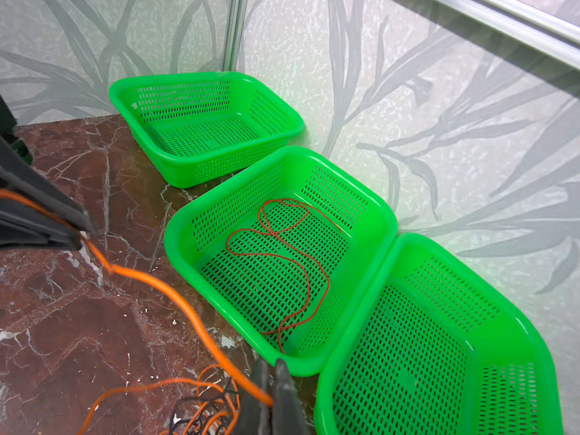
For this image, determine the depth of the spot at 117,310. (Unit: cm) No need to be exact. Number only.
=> 33
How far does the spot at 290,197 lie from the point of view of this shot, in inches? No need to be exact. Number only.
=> 23
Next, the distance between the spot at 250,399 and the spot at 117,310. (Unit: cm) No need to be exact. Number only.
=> 35
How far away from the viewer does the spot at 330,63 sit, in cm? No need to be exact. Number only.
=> 57
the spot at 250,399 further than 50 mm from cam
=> Yes
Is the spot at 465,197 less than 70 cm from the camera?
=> Yes
